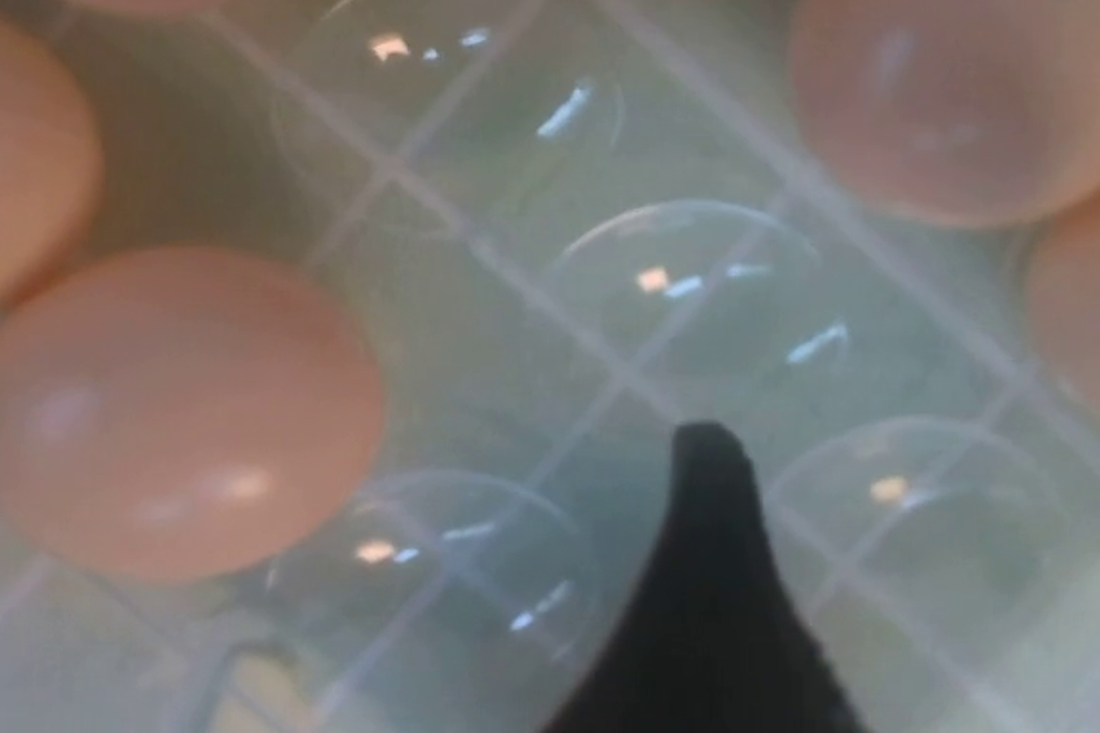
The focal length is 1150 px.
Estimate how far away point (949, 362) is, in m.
0.182
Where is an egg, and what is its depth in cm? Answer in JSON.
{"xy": [171, 416], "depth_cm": 13.8}
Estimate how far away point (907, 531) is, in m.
0.187
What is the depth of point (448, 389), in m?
0.179
